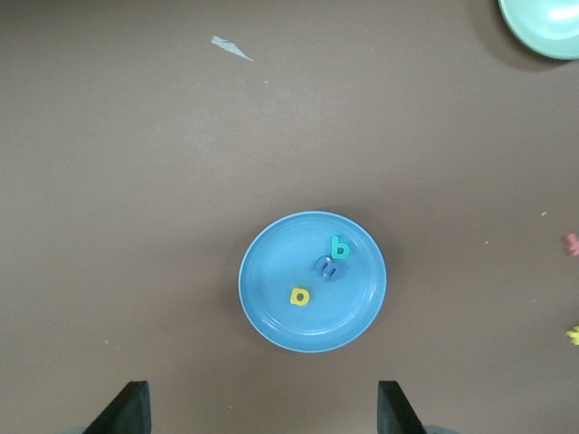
remaining gripper advance to the blue plate at (342, 306)	372 millimetres
lateral correction for the blue plate at (342, 306)	right by 84 millimetres
